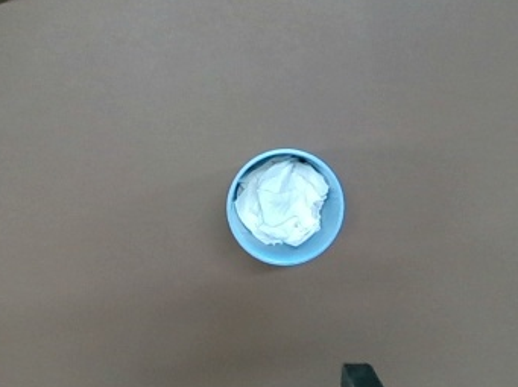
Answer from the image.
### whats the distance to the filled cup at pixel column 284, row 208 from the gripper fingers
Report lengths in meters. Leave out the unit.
0.277

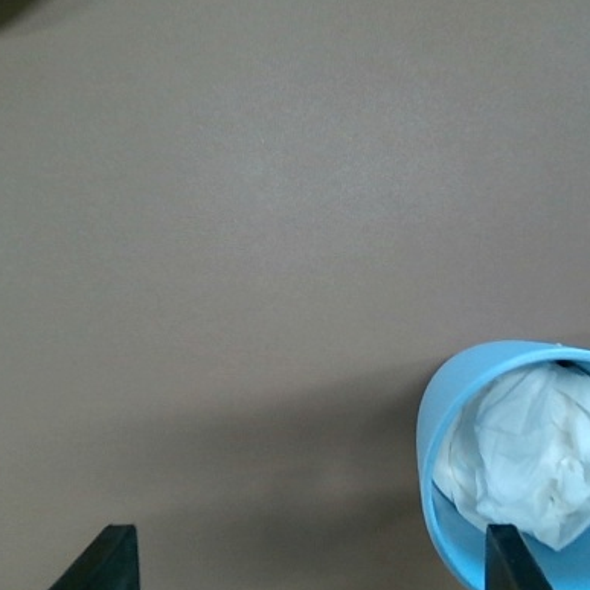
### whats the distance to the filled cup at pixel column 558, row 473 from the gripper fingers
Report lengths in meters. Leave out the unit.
0.090

